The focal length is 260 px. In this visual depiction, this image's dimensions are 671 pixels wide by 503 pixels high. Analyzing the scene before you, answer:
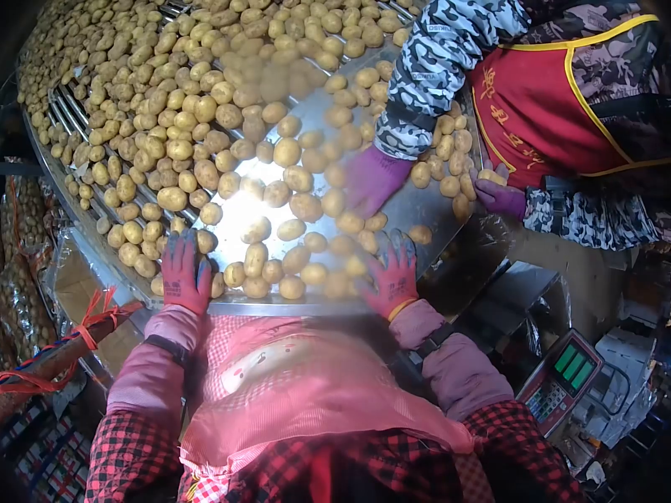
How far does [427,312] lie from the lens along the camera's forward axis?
41.9 centimetres

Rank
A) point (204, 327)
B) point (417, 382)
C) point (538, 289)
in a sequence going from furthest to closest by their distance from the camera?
point (538, 289)
point (204, 327)
point (417, 382)

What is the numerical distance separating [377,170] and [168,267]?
40.5 centimetres

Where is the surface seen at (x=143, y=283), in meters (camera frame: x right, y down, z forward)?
(-0.408, 0.064, 0.433)

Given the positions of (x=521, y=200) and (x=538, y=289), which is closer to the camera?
(x=521, y=200)

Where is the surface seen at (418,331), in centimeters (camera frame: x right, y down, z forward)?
(13.7, 13.1, 39.9)

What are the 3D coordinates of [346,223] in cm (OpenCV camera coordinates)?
(2.1, -5.2, 47.9)

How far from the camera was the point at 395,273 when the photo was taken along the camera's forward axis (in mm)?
450

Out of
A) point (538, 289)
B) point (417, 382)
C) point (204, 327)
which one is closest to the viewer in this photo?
point (417, 382)

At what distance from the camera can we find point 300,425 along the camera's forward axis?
137 millimetres

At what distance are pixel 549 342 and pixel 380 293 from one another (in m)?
1.167

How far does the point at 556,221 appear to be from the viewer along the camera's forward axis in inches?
13.92

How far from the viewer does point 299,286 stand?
19.10 inches

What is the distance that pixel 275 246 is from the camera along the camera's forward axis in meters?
0.490

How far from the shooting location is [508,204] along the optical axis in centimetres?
41.6

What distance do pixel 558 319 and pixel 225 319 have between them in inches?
53.11

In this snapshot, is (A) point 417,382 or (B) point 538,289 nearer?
(A) point 417,382

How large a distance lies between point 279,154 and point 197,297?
290 millimetres

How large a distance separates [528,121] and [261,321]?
60.1 cm

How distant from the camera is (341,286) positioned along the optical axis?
19.43 inches

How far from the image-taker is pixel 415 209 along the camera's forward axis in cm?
52.0

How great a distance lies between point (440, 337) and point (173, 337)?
1.408 feet
